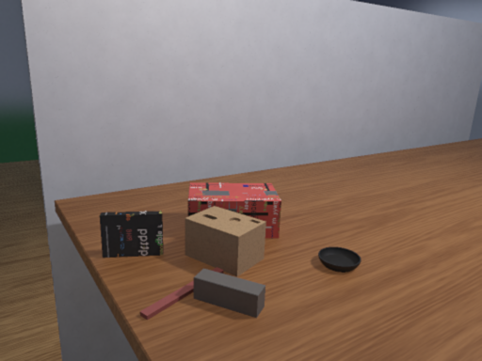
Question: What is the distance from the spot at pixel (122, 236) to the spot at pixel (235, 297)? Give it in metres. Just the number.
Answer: 0.232

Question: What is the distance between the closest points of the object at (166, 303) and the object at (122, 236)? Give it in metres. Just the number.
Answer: 0.100

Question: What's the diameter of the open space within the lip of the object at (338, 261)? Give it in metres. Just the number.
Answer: 0.065

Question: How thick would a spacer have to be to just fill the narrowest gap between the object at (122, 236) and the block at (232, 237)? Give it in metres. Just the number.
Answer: 0.037

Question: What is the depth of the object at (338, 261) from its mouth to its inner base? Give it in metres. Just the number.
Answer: 0.012

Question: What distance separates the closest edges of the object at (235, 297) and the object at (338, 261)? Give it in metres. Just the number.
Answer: 0.147

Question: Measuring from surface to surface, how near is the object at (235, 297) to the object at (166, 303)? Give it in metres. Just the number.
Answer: 0.006

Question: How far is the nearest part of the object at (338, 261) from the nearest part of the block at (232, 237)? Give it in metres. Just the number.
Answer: 0.090

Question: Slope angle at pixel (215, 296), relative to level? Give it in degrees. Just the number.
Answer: 90

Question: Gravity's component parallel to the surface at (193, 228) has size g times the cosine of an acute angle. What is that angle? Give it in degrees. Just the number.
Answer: 0

